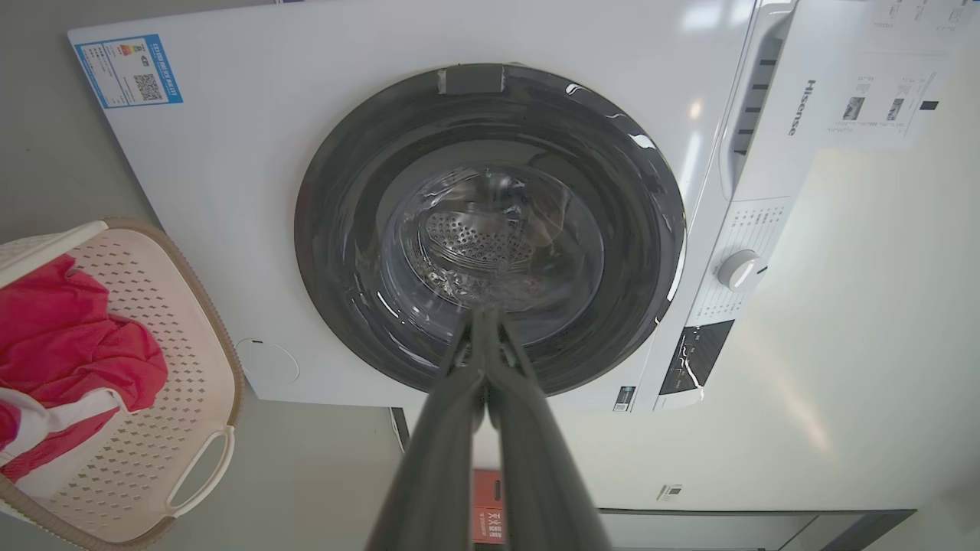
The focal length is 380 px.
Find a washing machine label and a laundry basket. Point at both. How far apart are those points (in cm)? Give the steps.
Washing machine label: pixel (124, 63), depth ~ 40.2 cm
Laundry basket: pixel (110, 511), depth ~ 37.0 cm
Gap across the image ~ 48.8 cm
Depth gap = 40.2 - 37.0 = 3.2 cm
Distance = sqrt(gap across the image**2 + depth gap**2) = sqrt(48.8**2 + 3.2**2) = 48.9 cm
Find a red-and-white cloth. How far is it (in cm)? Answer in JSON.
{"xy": [83, 368], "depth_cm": 36.7}
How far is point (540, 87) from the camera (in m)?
0.374
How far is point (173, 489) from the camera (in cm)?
40.5
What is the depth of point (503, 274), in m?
0.562
